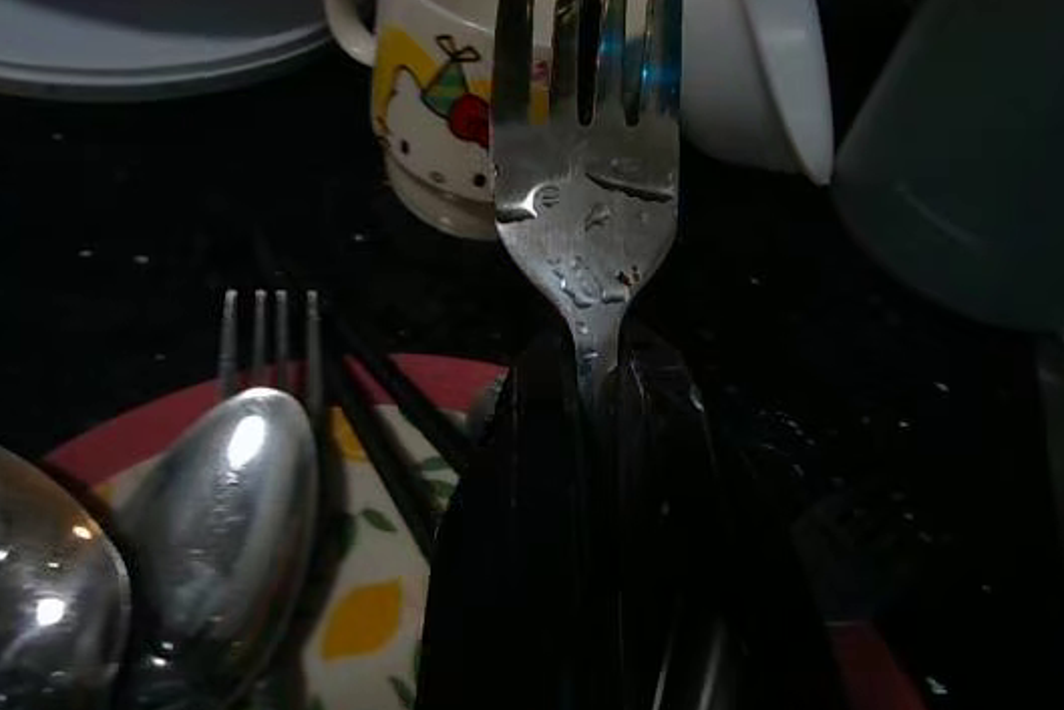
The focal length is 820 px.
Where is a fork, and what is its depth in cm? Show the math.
Location: (588, 188)
Edge pixels: (493, 96), (676, 99)
Size in pixels = sqrt((676 - 493)**2 + (99 - 96)**2) = 183 px
True size ~ 2.7 cm
Depth = focal length * true size / size in pixels = 820 * 2.7 / 183 = 12.1 cm
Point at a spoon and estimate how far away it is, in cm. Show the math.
Location: (216, 525)
Edge pixels: (129, 561), (304, 563)
Size in pixels = sqrt((304 - 129)**2 + (563 - 561)**2) = 175 px
True size ~ 3.4 cm
Depth = focal length * true size / size in pixels = 820 * 3.4 / 175 = 15.9 cm
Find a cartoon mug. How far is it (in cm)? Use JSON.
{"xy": [427, 51], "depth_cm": 22.0}
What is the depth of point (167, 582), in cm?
15.8
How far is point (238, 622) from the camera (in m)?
0.16
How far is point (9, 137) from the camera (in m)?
0.27
